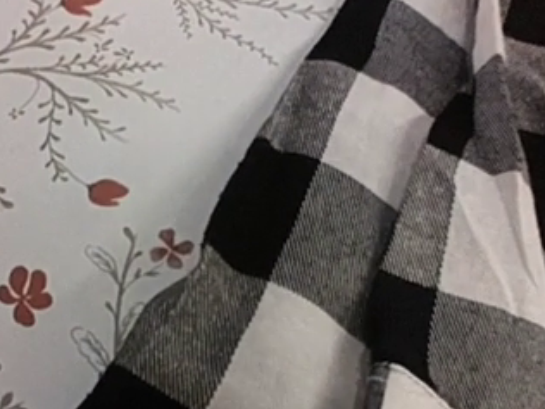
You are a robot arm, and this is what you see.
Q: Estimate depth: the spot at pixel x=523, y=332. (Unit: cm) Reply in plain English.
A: I'd estimate 14.8cm.
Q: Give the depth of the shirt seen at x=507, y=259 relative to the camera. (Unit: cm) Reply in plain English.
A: Maybe 15.2cm.
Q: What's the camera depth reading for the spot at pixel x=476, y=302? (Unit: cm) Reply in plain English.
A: Roughly 14.8cm from the viewpoint.
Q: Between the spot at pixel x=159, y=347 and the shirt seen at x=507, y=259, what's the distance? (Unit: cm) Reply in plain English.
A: About 9.5cm, straight-line.
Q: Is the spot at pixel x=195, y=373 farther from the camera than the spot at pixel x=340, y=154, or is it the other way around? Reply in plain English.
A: It's the spot at pixel x=340, y=154.
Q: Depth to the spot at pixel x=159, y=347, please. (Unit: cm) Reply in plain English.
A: 13.6cm, roughly.
